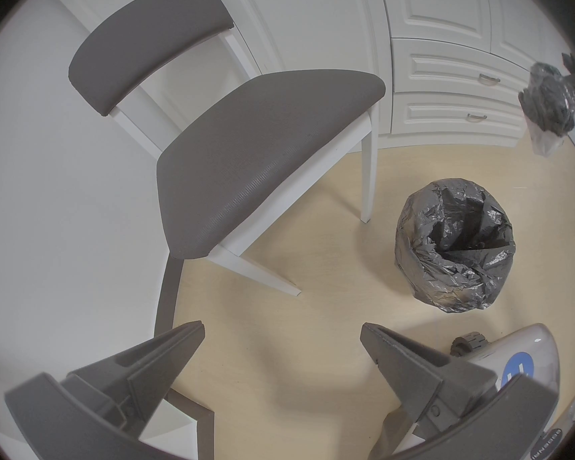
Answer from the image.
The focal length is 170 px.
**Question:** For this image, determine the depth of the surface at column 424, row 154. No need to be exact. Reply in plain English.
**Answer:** 594mm.

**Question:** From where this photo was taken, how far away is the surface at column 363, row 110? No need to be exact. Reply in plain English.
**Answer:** That's 196mm.

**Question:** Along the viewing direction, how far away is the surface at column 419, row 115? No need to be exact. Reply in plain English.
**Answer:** The surface at column 419, row 115 sits about 492mm away.

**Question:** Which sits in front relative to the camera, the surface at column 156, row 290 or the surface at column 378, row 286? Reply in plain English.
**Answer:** The surface at column 378, row 286 is closer to the camera.

